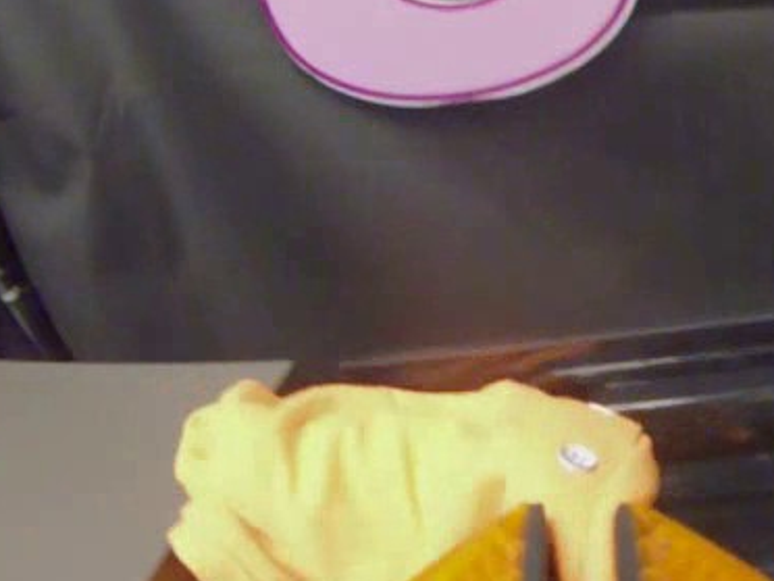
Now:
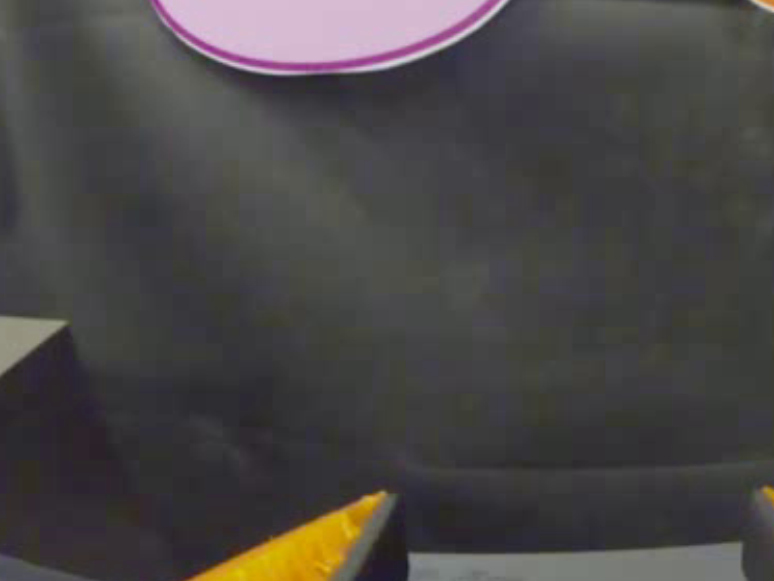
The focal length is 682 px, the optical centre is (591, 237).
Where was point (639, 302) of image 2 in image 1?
[766, 277]
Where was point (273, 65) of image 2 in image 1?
[415, 98]
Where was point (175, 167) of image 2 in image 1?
[332, 195]
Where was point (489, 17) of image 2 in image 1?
[610, 39]
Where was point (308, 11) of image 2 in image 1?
[440, 47]
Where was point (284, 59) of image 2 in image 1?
[424, 92]
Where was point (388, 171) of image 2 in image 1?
[532, 183]
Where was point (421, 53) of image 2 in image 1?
[552, 76]
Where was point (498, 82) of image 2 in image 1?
[621, 96]
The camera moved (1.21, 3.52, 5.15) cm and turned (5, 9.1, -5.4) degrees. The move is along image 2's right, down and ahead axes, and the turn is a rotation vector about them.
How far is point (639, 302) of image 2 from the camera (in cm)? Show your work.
Same point in image 1: (766, 277)
Lens distortion: too large to triangulate
Depth ≈ 43.1 cm
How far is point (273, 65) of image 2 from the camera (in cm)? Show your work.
Same point in image 1: (415, 98)
Lens distortion: too large to triangulate
Depth ≈ 35.4 cm
